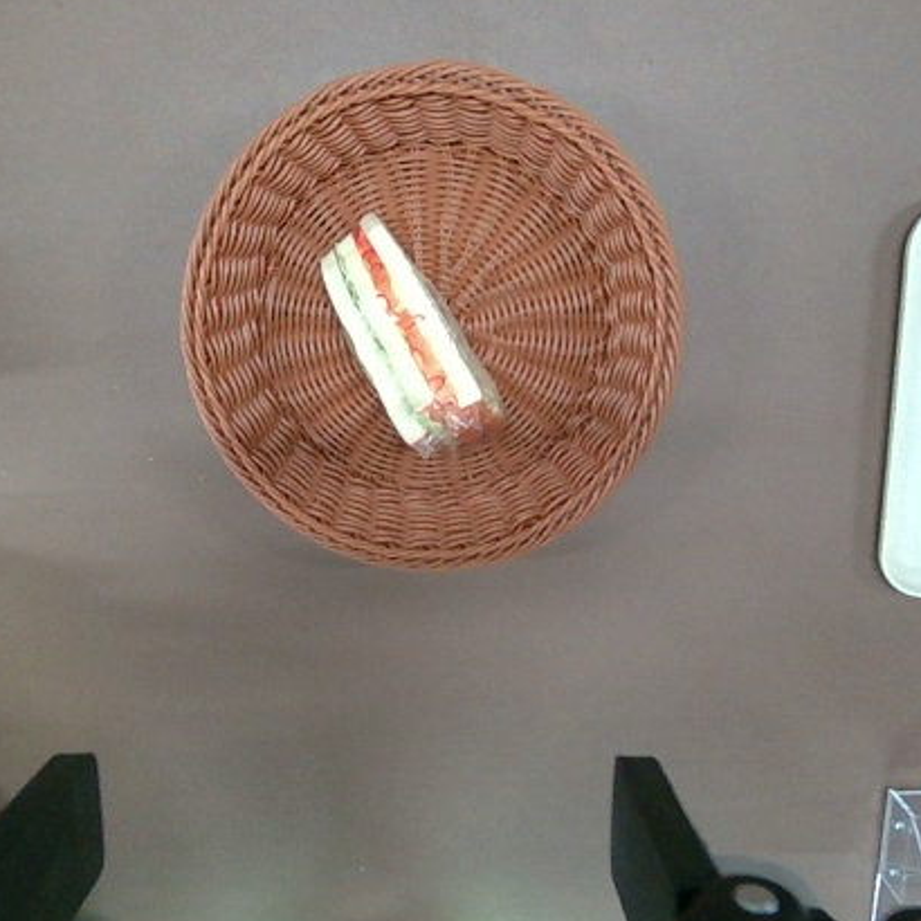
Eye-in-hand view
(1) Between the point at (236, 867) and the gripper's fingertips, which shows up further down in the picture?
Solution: the point at (236, 867)
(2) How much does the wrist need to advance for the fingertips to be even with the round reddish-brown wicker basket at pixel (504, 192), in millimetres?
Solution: 395
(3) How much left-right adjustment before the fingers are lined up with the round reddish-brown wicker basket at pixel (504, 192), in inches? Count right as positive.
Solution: +2.4
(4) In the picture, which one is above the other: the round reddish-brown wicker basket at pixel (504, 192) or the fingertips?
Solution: the round reddish-brown wicker basket at pixel (504, 192)
